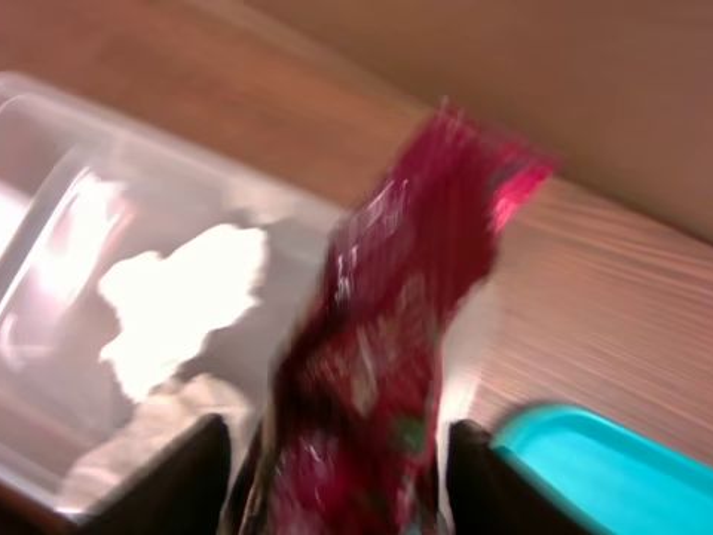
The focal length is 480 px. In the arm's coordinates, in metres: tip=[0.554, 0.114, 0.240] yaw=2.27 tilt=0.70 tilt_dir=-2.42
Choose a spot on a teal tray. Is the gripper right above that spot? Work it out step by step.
Teal tray: pixel (630, 488)
Where the gripper would land: (345, 406)
Gap right in the image ≈ 0.185 m
Gap up in the image ≈ -0.049 m
Image right, in the arm's axes = (cos(yaw), sin(yaw)) = (cos(2.27), sin(2.27)) = (-0.644, 0.765)
Image up, in the arm's axes = (-sin(yaw), cos(yaw)) = (-0.765, -0.644)
Move = gap right * image right + gap up * image up = 0.185 * (-0.644, 0.765) + (-0.049) * (-0.765, -0.644) = (-0.082, 0.173) m
Goal = tip + move = (0.554, 0.114) + (-0.082, 0.173) = (0.472, 0.287) m
Distance to move = sqrt((-0.082)^2 + 0.173^2) = 0.191 m
Lined up (within 0.02 m)? 0.191 >= 0.02, so no
